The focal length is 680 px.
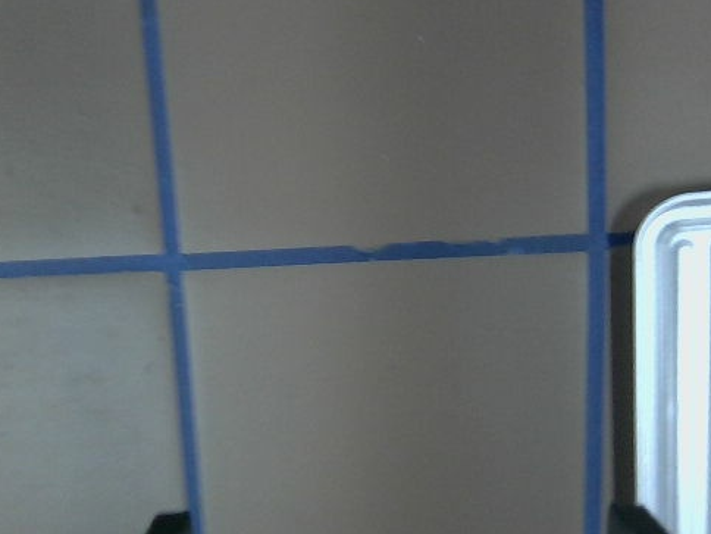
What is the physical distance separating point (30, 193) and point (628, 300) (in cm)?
35.3

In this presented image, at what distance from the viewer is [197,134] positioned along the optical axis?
391 mm

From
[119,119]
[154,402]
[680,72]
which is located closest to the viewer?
[680,72]

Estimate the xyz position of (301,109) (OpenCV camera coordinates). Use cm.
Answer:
(-3.0, -8.8, 38.4)

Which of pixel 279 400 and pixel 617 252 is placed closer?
pixel 617 252

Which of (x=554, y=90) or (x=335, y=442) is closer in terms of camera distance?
(x=554, y=90)

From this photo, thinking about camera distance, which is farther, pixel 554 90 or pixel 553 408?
pixel 553 408

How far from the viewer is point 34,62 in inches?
15.42

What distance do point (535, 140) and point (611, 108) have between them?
0.043 metres

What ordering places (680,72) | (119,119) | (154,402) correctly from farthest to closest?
(154,402)
(119,119)
(680,72)

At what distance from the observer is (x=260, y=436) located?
416 mm

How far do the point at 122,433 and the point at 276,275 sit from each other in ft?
0.465

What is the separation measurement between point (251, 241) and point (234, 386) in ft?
0.292

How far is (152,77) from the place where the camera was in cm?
38.8

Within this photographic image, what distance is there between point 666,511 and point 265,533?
242mm

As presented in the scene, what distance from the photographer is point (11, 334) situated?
41.9 cm

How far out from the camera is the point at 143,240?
403 millimetres

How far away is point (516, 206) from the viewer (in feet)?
1.260

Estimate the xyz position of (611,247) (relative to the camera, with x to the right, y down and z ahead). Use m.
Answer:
(0.143, -0.011, 0.384)

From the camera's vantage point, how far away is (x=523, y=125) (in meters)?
0.377

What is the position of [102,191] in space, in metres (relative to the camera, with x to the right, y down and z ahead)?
(-0.149, -0.044, 0.400)

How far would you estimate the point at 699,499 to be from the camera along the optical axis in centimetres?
40.1

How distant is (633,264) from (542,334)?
0.207 ft
